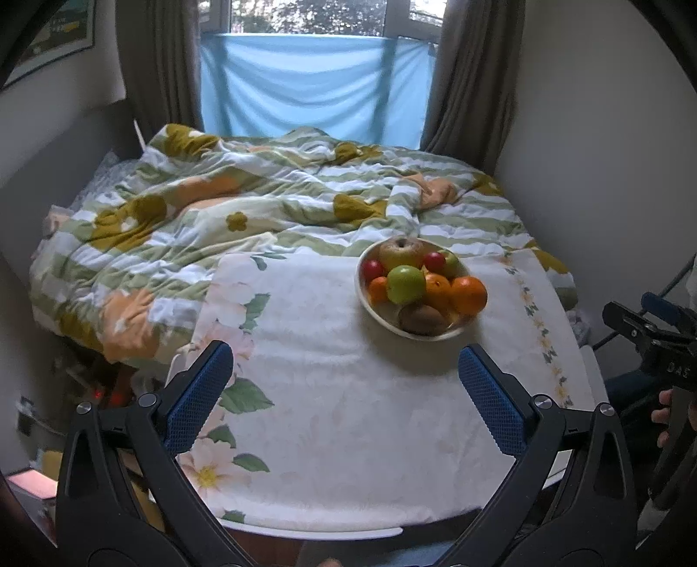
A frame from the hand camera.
Q: What are the coordinates, in centimeters, of the kiwi in a camera-centered frame with axes x right, y forward, z up?
A: (9.8, 32.9, -6.7)
